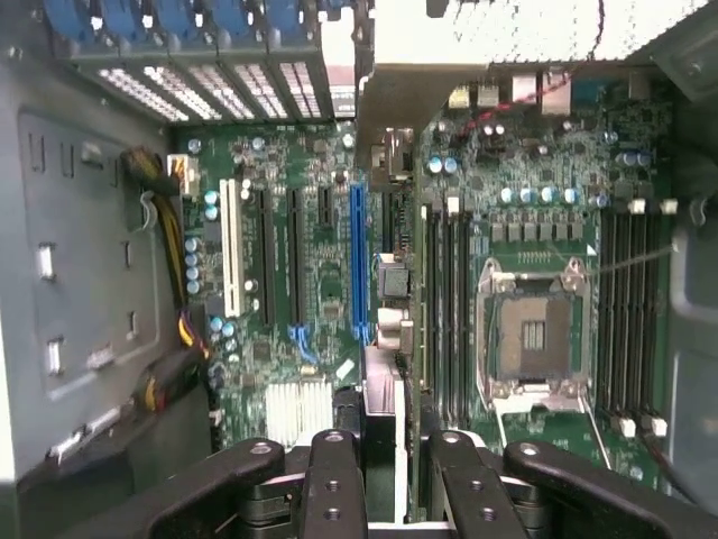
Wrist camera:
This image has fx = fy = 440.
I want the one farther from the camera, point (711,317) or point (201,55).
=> point (711,317)
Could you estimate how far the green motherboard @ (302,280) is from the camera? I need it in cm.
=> 29.2 centimeters
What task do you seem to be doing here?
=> Installing or removing a computer card
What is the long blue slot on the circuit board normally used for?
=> Plugging in an expansion card
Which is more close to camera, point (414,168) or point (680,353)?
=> point (414,168)
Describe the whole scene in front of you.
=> I'm looking into an open computer case with a green motherboard inside, which has memory slots on both sides of a processor socket and several expansion slots to the left. My black gripper fingers reach in from the bottom and are around a card that stands upright near the middle. Bundled cables run along the left side of the grey metal case.
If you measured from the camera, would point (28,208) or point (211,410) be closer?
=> point (28,208)
